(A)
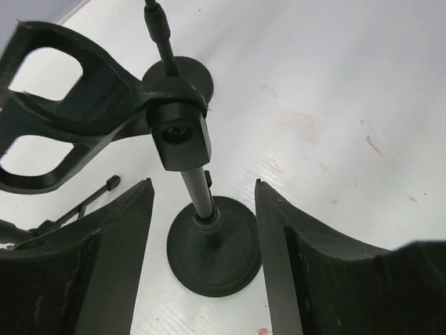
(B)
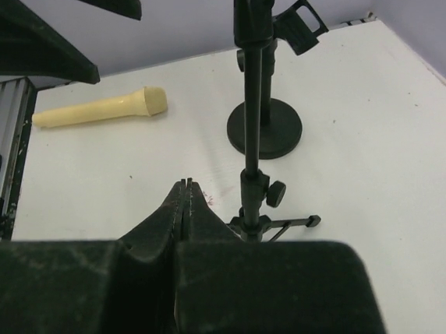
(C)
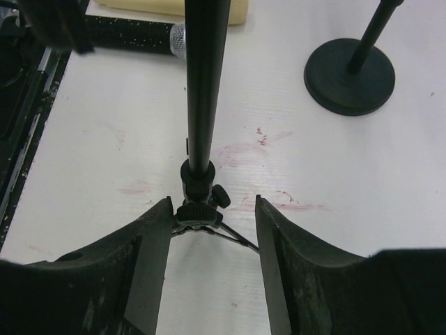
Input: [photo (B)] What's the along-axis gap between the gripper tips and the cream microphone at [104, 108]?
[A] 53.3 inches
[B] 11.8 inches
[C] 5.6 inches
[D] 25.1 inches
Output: [B] 11.8 inches
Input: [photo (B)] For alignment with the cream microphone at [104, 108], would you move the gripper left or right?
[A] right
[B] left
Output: [B] left
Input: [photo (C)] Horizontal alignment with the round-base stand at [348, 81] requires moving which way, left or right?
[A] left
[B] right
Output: [B] right
